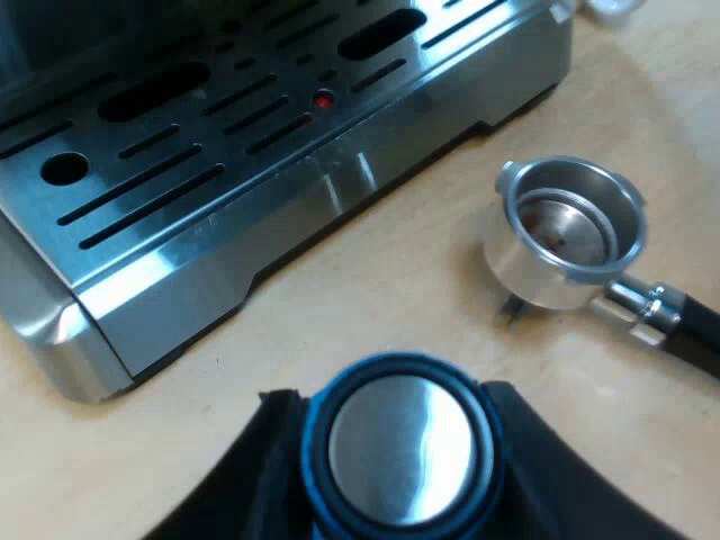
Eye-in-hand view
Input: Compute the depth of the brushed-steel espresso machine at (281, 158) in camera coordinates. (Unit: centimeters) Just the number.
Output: 29.6
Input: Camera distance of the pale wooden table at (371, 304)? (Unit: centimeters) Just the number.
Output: 32.4
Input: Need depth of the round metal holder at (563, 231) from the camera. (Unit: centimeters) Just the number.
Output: 29.7
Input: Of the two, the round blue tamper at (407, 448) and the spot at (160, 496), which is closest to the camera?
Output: round blue tamper at (407, 448)
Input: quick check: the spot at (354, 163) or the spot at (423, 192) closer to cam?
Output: spot at (354, 163)
